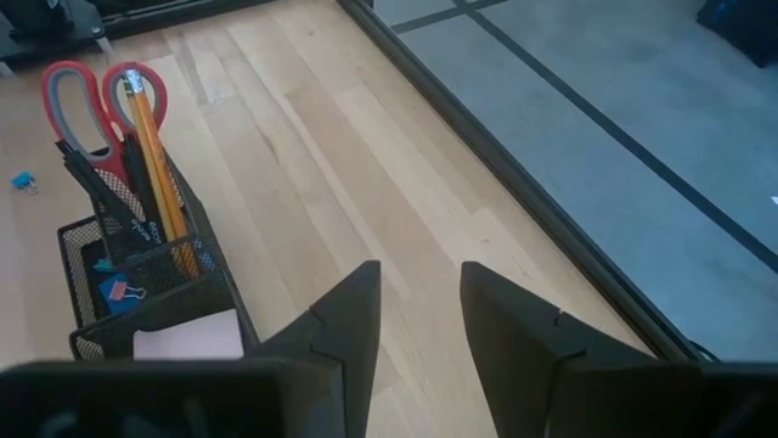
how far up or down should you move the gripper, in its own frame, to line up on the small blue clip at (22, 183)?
down: 1.8 inches
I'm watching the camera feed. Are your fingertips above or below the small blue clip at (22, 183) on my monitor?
below
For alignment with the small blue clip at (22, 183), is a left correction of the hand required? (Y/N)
Y
